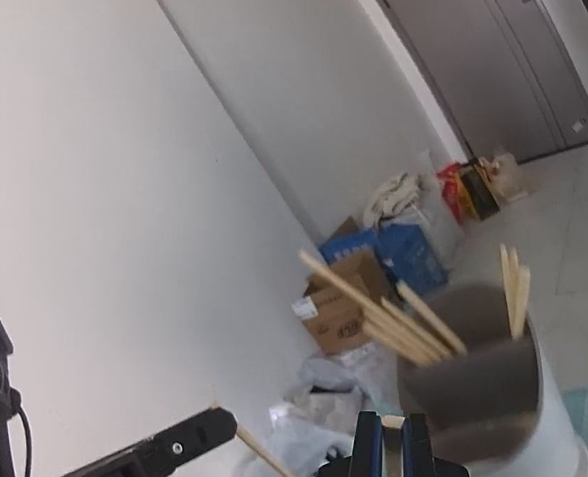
Input: Say which is more distant from the camera: the point at (280, 374) or the point at (241, 26).
Output: The point at (241, 26) is more distant.
Input: The point at (172, 403) is how far from the point at (280, 374)?
Output: It comes to 0.37 m.
Input: What's the distance to the point at (181, 63) from the camera position?
Output: The camera is 1.38 m from the point at (181, 63).
Input: Nearer to camera: the point at (123, 142), or the point at (33, 309)?
Output: The closer one is the point at (33, 309).
Input: how far away is the point at (206, 213) from the camera in this shot
Output: 1.32 m.
